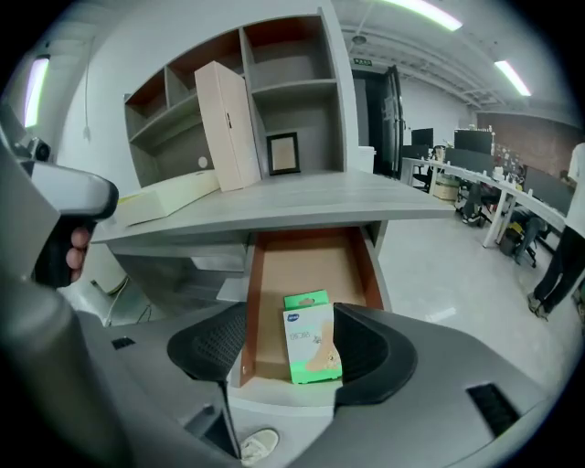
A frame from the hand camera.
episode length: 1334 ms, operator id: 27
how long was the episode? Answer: the episode was 1334 ms long.
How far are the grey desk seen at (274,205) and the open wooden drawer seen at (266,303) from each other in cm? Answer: 15 centimetres
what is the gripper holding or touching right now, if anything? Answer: it has a green and white box between its two black fingertips.
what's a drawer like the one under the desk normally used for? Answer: it's normally used for storing small things out of the way.
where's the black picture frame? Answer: it's standing on the desk, at the back under the shelves.
